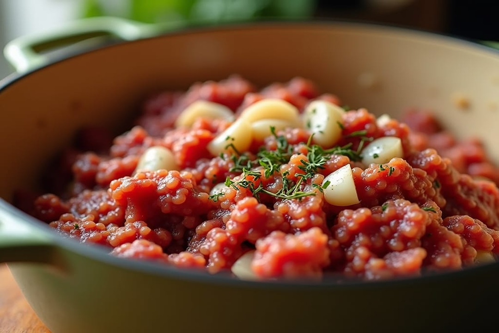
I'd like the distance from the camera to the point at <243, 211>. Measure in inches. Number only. 14.1
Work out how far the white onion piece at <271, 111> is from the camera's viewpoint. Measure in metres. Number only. 0.441
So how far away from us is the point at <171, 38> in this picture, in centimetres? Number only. 51.9
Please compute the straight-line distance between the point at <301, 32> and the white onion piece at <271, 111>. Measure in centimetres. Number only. 10.6
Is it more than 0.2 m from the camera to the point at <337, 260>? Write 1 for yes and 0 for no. 1
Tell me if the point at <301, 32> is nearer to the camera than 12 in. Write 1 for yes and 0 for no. 0
